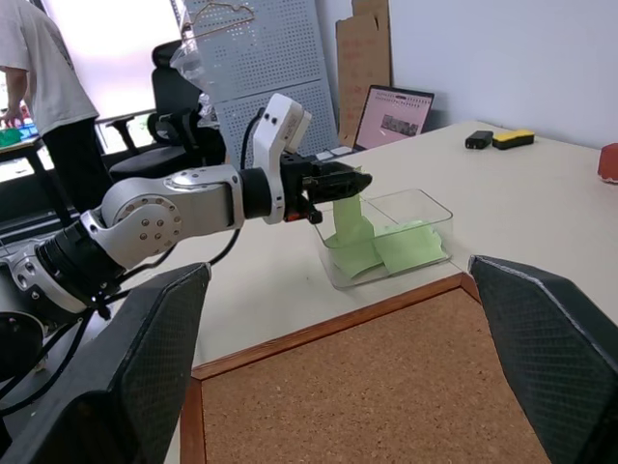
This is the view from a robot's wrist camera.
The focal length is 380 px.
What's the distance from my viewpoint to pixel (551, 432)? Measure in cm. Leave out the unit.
6.9

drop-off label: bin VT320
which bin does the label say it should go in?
bin VT320

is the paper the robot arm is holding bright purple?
no, it's light green

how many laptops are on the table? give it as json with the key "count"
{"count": 1}

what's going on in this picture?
a white and black robot arm is holding a piece of light green paper at a clear plastic container on a pale table, with a wood-framed cork board in front and a person standing in the background.

